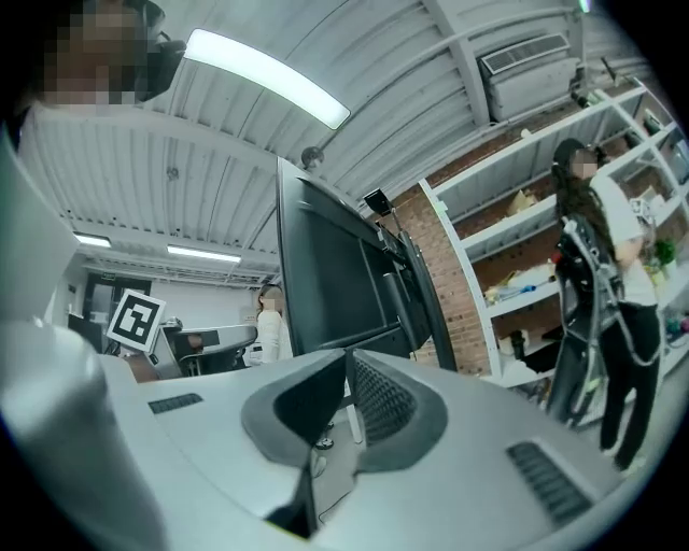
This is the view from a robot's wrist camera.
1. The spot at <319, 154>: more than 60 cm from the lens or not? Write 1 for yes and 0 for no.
1
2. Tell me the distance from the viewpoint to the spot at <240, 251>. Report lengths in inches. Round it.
About 109 in.
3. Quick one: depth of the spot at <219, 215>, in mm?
About 1942 mm.
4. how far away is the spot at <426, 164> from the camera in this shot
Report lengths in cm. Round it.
About 152 cm.
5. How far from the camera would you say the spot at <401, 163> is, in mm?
About 1814 mm.
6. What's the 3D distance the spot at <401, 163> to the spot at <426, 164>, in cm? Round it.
About 41 cm.
